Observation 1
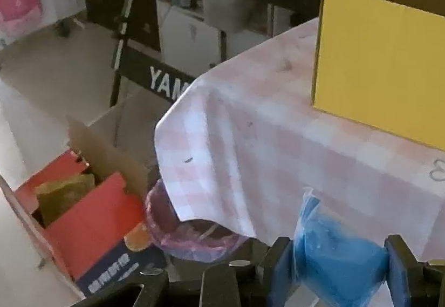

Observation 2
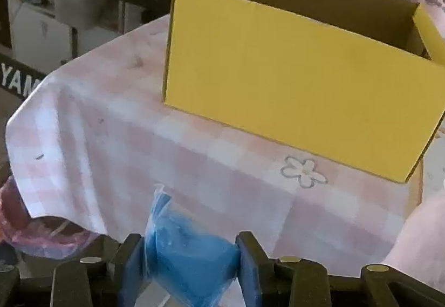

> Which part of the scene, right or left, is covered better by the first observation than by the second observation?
Left
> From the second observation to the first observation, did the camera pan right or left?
Left
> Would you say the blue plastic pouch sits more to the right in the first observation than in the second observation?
Yes
